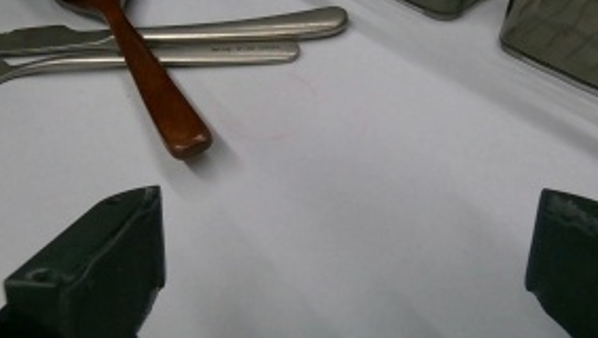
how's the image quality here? it's a bit soft and grainy, but the main things are still easy to make out.
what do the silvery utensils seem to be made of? metal, maybe stainless steel
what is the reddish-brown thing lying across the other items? a utensil handle
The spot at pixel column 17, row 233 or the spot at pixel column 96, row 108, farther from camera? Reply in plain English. Depth comparison of the spot at pixel column 17, row 233 and the spot at pixel column 96, row 108: the farther is the spot at pixel column 96, row 108.
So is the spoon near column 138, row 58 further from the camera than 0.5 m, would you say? No
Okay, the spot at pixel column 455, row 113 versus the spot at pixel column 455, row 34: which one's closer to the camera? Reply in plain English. In the depth comparison of the spot at pixel column 455, row 113 and the spot at pixel column 455, row 34, the closer one is the spot at pixel column 455, row 113.
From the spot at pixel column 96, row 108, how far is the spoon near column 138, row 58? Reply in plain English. The distance separating the spot at pixel column 96, row 108 and the spoon near column 138, row 58 is roughly 0.027 m.
